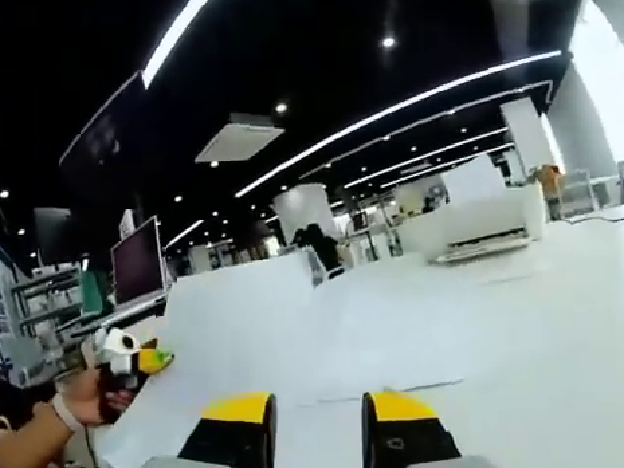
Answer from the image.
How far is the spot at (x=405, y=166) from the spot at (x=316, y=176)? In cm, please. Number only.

186.6

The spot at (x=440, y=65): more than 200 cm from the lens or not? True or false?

True.

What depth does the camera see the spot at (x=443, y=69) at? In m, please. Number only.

3.267

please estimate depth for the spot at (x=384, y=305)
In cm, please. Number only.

52.8

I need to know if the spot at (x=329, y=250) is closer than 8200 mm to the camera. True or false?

True.

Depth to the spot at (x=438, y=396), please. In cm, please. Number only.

19.2

